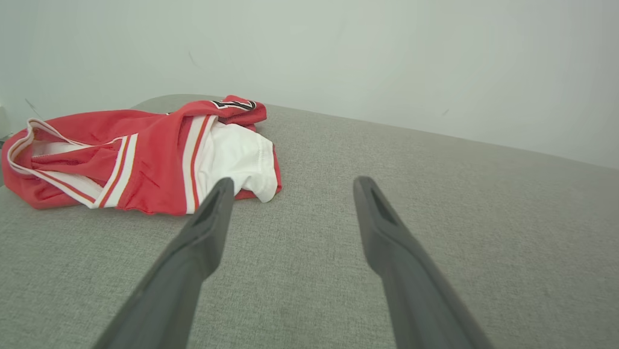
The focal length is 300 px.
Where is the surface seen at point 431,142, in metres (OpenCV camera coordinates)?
(0.186, -0.049, 0.458)

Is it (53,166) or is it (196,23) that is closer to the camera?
(53,166)

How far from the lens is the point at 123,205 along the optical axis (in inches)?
8.86

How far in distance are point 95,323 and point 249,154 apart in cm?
17.8

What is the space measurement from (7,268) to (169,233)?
116 mm

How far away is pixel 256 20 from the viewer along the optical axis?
59.4cm

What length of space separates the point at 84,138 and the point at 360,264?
1.072ft

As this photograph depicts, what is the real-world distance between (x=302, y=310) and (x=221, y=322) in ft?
0.180

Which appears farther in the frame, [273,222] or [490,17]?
[490,17]

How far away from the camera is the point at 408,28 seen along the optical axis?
59.2cm

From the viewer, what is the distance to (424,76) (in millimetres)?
636

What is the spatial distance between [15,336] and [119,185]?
12.0 cm

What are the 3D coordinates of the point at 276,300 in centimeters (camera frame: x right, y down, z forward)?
(-2.3, 8.9, 20.3)

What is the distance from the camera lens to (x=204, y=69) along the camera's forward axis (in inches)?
25.40

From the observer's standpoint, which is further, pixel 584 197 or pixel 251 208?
pixel 584 197

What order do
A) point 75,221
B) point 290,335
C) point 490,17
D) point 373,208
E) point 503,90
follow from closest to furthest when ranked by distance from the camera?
point 373,208 → point 290,335 → point 75,221 → point 490,17 → point 503,90

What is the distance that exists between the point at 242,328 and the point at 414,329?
153 mm

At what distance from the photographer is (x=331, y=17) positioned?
0.588 m

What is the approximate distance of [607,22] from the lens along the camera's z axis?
56.7 cm

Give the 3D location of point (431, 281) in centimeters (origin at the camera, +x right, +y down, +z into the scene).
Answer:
(2.8, 2.5, 6.9)

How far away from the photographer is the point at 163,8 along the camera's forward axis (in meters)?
0.589

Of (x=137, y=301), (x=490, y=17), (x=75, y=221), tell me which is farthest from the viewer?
(x=490, y=17)

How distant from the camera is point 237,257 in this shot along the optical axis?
223mm
